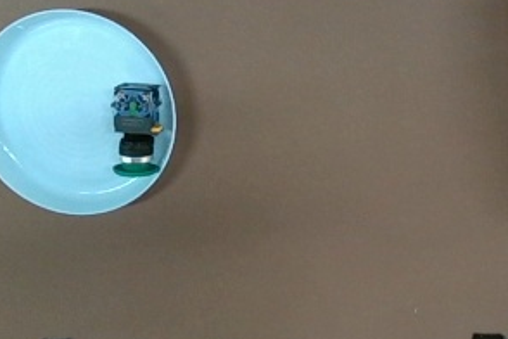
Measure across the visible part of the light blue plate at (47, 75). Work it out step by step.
Real size ≈ 18.3 cm
Opposite edges: (72, 11), (72, 213)
Size in pixels = 213 - 11 = 202 px
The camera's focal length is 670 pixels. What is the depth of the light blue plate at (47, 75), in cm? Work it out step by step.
Distance = focal length * real size / size in pixels = 670 * 18.3 / 202 = 60.7 cm
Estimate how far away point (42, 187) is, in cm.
61.5
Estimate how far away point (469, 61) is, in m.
0.573
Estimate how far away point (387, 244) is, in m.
0.612
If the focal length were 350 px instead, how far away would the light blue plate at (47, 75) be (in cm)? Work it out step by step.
Distance = focal length * real size / size in pixels = 350 * 18.3 / 202 = 31.7 cm
